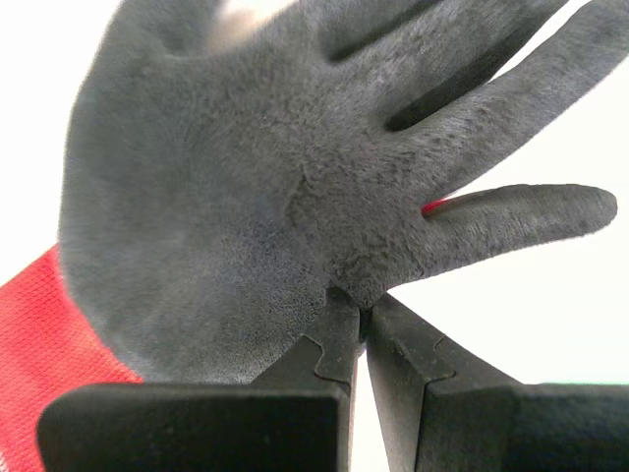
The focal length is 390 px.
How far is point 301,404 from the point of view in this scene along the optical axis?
0.111 feet

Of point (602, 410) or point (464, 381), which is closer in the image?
point (602, 410)

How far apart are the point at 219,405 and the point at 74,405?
0.01 m

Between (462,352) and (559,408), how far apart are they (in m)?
0.03

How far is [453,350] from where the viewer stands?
0.07 metres

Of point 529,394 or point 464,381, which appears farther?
point 464,381

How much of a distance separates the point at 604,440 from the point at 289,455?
0.03m

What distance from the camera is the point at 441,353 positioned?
6.6cm

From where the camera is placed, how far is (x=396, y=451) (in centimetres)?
7.3

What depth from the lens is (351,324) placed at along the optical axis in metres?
0.08

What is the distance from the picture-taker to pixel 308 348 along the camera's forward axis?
68mm

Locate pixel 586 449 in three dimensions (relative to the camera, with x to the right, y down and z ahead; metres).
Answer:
(0.025, 0.020, 0.036)

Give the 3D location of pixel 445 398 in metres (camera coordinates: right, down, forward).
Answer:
(0.017, 0.021, 0.051)

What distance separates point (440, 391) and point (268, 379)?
0.03 metres

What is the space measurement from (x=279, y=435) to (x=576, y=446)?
27 millimetres

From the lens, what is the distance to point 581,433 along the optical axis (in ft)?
0.11

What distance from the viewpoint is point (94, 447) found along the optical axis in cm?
3.6

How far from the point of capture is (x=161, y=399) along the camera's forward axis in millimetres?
34

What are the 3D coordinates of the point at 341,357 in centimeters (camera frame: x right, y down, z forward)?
(0.3, 2.0, 6.4)
